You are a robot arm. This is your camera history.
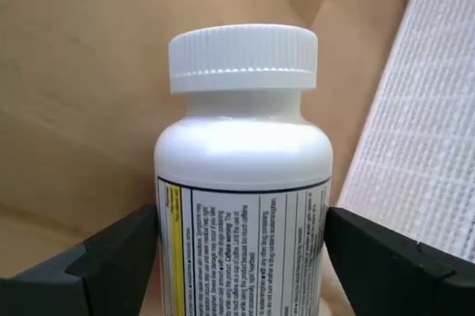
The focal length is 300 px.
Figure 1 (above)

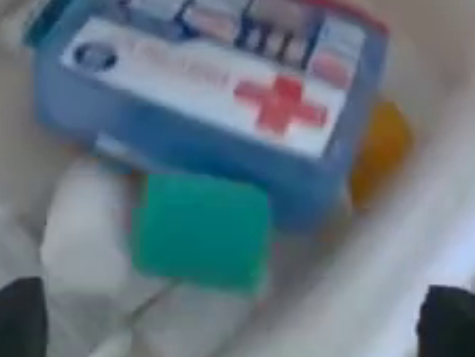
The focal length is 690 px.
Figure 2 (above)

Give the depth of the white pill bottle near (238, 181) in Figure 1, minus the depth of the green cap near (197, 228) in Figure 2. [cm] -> -22.5 cm
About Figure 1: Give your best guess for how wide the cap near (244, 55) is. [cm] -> 1.7 cm
